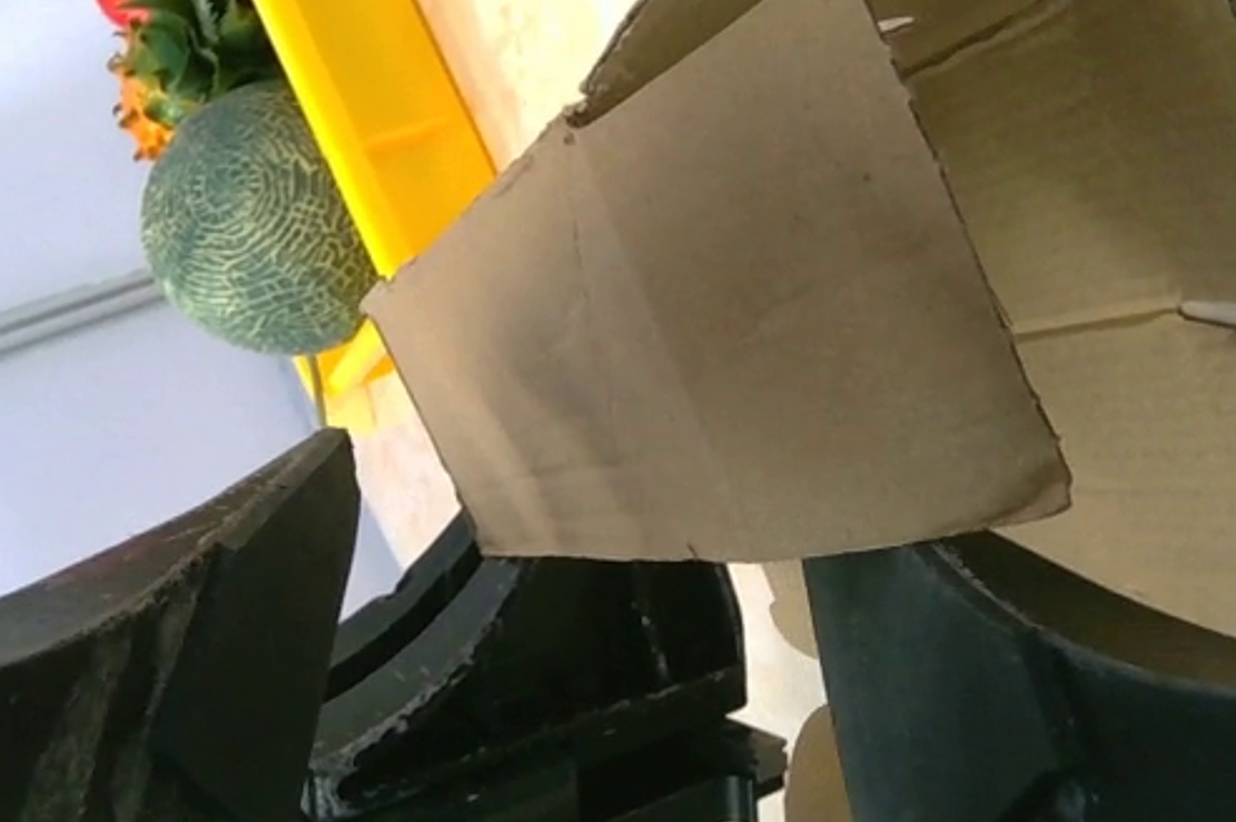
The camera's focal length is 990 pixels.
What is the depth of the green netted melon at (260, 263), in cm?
40.7
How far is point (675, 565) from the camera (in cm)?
22.2
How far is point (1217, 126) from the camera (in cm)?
15.3
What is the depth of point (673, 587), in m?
0.220
